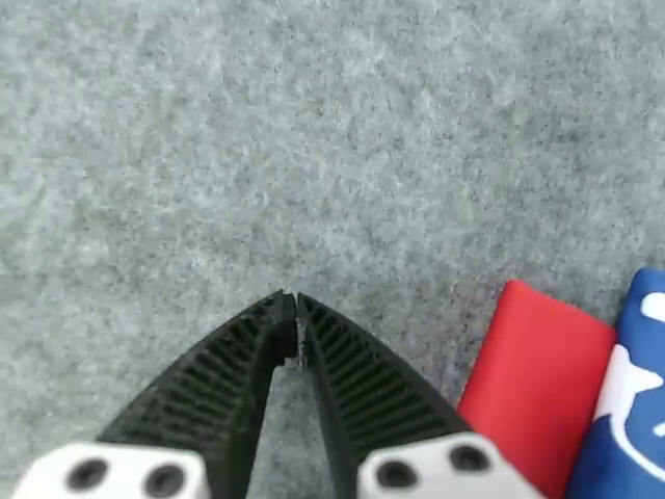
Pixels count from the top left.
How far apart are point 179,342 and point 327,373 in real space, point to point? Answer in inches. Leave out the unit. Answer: 2.1
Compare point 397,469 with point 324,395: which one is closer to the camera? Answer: point 397,469
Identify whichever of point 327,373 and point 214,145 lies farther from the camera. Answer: point 214,145
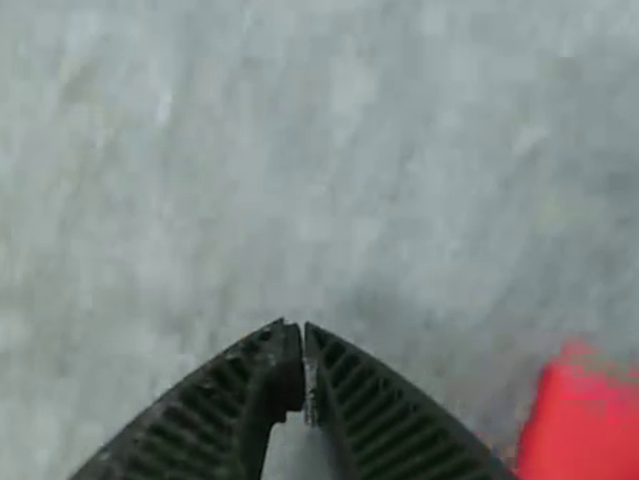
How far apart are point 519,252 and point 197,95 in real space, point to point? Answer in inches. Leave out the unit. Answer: 3.4
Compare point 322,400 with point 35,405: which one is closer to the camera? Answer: point 322,400
